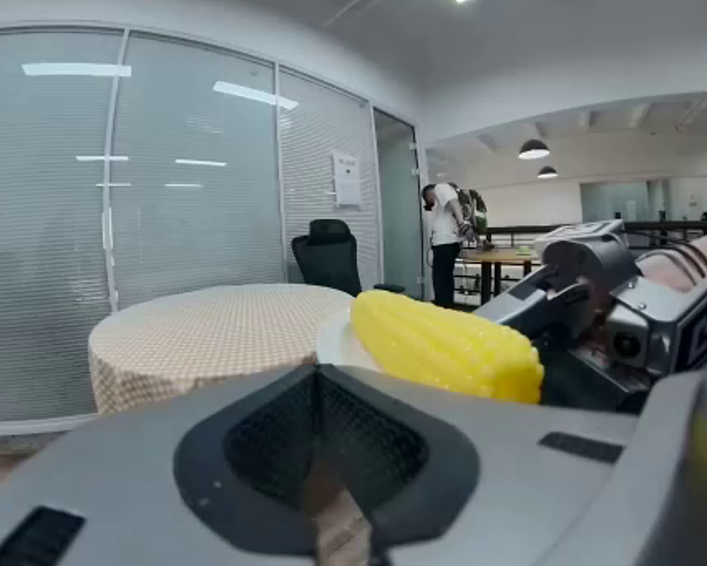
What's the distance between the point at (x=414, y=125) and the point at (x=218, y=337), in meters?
roughly 3.179 meters
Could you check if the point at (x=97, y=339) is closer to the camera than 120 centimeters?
Yes
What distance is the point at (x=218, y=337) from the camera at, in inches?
The camera is 24.9 inches from the point at (x=218, y=337).
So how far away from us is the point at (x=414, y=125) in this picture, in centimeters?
Depth: 274.1 centimeters.
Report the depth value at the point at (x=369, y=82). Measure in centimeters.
It's 211.4 centimeters away.
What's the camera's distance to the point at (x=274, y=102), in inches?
About 56.8 inches from the camera.
